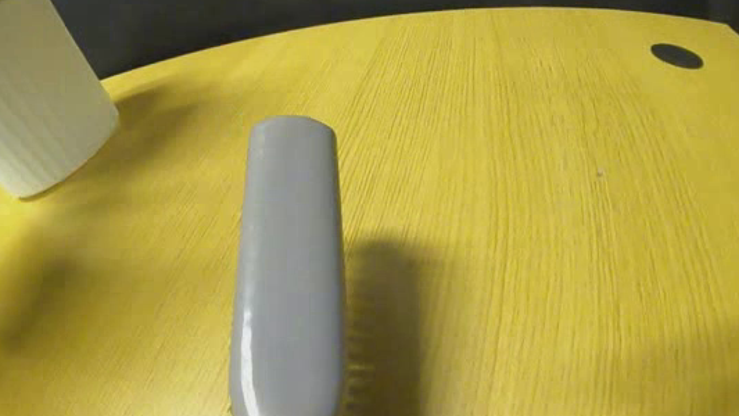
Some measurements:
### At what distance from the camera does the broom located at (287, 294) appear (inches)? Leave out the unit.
4.6

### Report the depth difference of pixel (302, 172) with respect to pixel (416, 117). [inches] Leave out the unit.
-6.0

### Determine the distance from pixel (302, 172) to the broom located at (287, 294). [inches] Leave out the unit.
1.9

